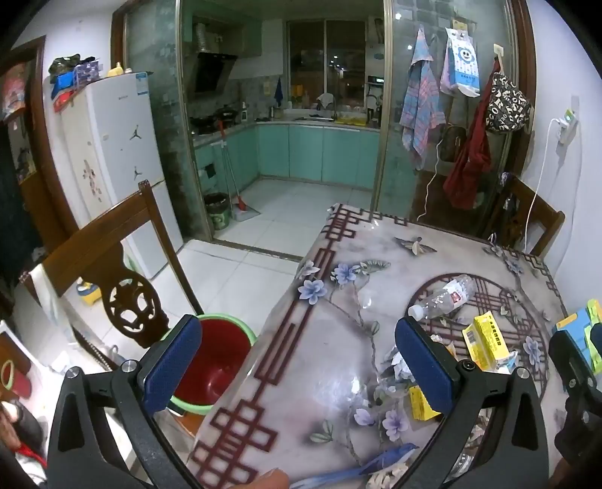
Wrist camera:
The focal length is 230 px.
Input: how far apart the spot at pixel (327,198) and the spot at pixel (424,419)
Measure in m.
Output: 2.351
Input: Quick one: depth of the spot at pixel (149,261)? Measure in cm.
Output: 146.3
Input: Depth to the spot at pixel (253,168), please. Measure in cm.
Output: 270.7
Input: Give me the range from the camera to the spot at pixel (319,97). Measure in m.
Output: 2.446
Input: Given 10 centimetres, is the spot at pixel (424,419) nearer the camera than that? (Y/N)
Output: N
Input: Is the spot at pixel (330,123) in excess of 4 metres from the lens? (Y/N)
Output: N
